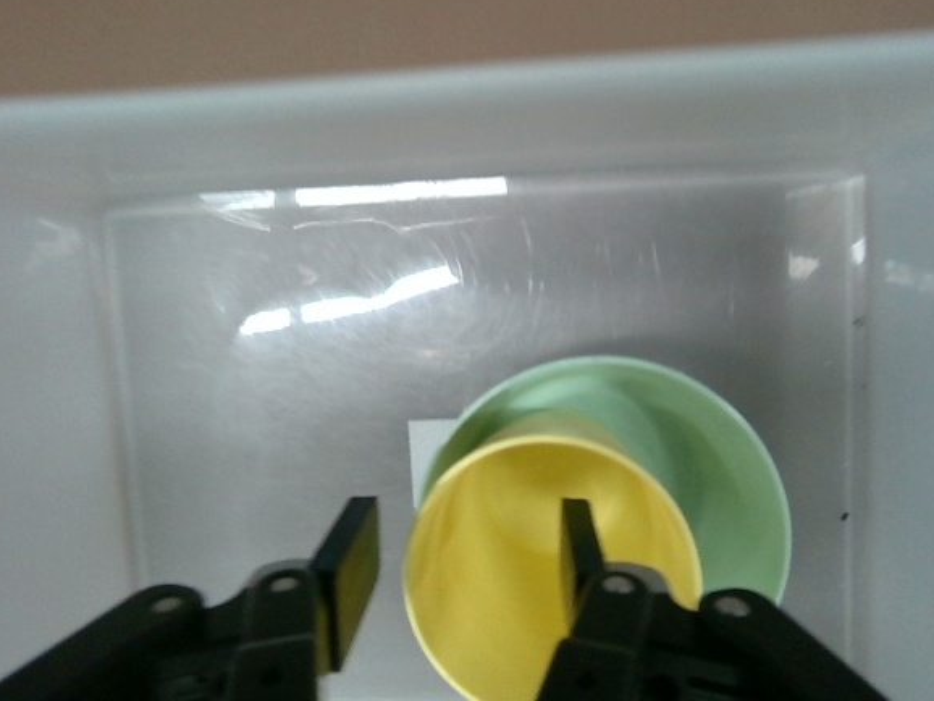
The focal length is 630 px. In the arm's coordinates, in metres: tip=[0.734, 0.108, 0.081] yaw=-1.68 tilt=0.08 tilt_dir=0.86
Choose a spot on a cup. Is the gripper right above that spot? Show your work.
Cup: at (501, 588)
Spot straight below the gripper: (485, 495)
Error right in the picture: about 0.007 m
Error up in the picture: about -0.023 m
Picture right, in the arm's axes = (cos(yaw), sin(yaw)) = (cos(-1.68), sin(-1.68)) = (-0.109, -0.994)
Picture up, in the arm's axes = (-sin(yaw), cos(yaw)) = (0.994, -0.109)
Move = error right * picture right + error up * picture up = 0.007 * (-0.109, -0.994) + (-0.023) * (0.994, -0.109) = (-0.024, -0.004) m
Target = tip + move = (0.734, 0.108) + (-0.024, -0.004) = (0.710, 0.104) m
Length of the move = sqrt((-0.024)^2 + (-0.004)^2) = 0.024 m
Lined up (within 0.02 m)? 0.024 >= 0.02, so no
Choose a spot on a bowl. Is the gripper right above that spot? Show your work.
Bowl: at (719, 461)
Spot straight below the gripper: (485, 495)
Error right in the picture: about 0.083 m
Error up in the picture: about 0.008 m
Picture right, in the arm's axes = (cos(yaw), sin(yaw)) = (cos(-1.68), sin(-1.68)) = (-0.109, -0.994)
Picture up, in the arm's axes = (-sin(yaw), cos(yaw)) = (0.994, -0.109)
Move = error right * picture right + error up * picture up = 0.083 * (-0.109, -0.994) + 0.008 * (0.994, -0.109) = (-0.001, -0.083) m
Target = tip + move = (0.734, 0.108) + (-0.001, -0.083) = (0.733, 0.025) m
Length of the move = sqrt((-0.001)^2 + (-0.083)^2) = 0.083 m
Lined up (within 0.02 m)? 0.083 >= 0.02, so no
